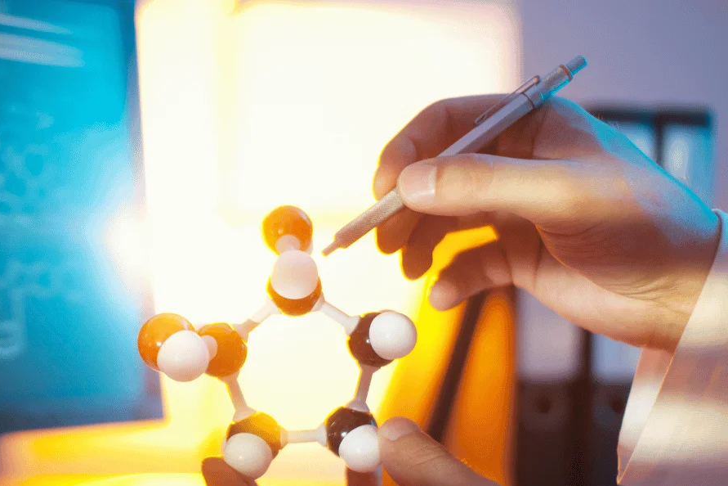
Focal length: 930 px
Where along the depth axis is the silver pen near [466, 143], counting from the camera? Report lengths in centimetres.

39 centimetres

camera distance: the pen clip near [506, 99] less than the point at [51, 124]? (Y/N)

Y

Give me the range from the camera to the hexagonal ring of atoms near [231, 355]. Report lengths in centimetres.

36 centimetres

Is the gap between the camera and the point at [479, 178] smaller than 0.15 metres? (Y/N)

N

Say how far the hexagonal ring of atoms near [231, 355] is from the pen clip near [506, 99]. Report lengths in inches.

7 inches

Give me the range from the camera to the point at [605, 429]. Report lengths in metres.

0.57 metres

